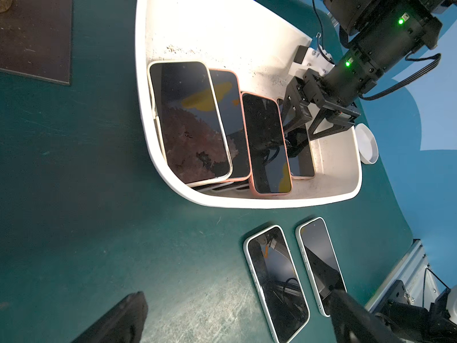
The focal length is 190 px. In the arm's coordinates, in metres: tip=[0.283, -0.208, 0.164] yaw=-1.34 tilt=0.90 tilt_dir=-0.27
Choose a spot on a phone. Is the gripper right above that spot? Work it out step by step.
Phone: pixel (266, 249)
Going straight down, the gripper lands at: (171, 267)
Gap right in the image ~ 0.131 m
Gap up in the image ~ 0.017 m
Image right, in the arm's axes = (cos(yaw), sin(yaw)) = (cos(-1.34), sin(-1.34)) = (0.229, -0.973)
Image up, in the arm's axes = (-sin(yaw), cos(yaw)) = (0.973, 0.229)
Move = gap right * image right + gap up * image up = 0.131 * (0.229, -0.973) + 0.017 * (0.973, 0.229) = (0.047, -0.124) m
Target = tip + move = (0.283, -0.208) + (0.047, -0.124) = (0.330, -0.332) m
Distance to move = sqrt(0.047**2 + (-0.124)**2) = 0.133 m
Lined up (within 0.02 m)? 0.133 >= 0.02, so no
